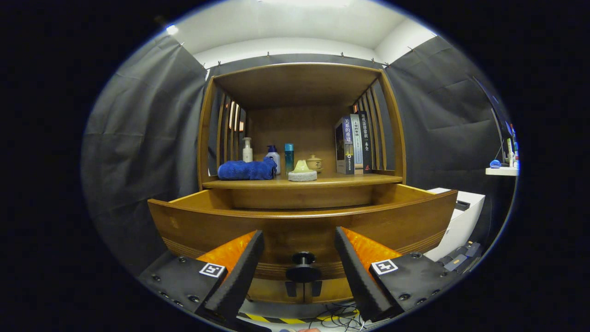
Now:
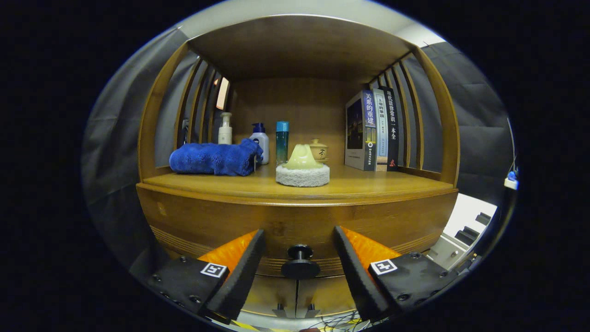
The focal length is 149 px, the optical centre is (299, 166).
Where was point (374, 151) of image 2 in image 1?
[353, 160]
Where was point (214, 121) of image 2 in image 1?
[238, 144]
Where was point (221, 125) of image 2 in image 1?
[244, 147]
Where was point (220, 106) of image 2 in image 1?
[241, 131]
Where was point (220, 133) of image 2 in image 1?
[244, 152]
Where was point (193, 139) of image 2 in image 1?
[227, 158]
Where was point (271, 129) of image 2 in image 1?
[281, 149]
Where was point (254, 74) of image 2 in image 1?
[264, 105]
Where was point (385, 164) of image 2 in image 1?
[361, 168]
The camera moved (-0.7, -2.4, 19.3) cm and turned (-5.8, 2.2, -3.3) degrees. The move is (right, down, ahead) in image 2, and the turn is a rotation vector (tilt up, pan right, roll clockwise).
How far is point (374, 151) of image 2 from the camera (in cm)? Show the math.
Match in image 1: (353, 160)
Lens distortion: too large to triangulate
Depth by eye: about 32.9 cm
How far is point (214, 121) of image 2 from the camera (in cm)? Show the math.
Match in image 1: (238, 144)
Lens distortion: too large to triangulate
Depth by eye: about 43.7 cm
